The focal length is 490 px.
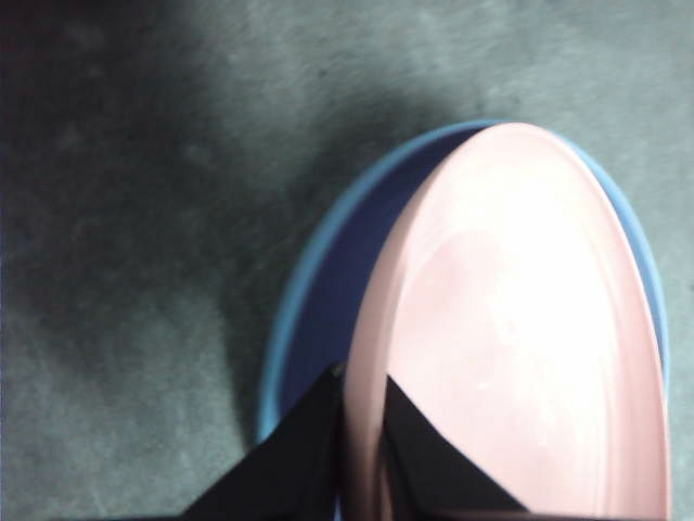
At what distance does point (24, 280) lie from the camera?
0.14 meters

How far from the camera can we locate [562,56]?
242 mm

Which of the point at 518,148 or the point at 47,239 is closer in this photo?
the point at 47,239

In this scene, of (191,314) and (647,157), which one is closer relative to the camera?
(191,314)

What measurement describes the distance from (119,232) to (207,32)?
7.1 cm

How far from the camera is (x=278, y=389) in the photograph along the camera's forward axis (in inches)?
6.42

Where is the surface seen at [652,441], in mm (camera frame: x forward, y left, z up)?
(234, -141, -85)

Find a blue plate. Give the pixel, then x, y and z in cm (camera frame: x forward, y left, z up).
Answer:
(316, 294), at (17.1, 1.4, -1.2)

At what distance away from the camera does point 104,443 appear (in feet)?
0.47

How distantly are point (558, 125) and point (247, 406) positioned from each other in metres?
0.19

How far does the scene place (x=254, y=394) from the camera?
16.5cm

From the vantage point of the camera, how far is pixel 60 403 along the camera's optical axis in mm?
139

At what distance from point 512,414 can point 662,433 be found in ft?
0.32

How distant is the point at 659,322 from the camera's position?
27.5cm

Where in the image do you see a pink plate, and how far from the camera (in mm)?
[521, 327], 203 mm

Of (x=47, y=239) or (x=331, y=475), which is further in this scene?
(x=47, y=239)

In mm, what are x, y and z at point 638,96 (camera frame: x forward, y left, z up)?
(269, -154, 90)

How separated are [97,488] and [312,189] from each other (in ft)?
0.38

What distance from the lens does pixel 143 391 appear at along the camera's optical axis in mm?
149
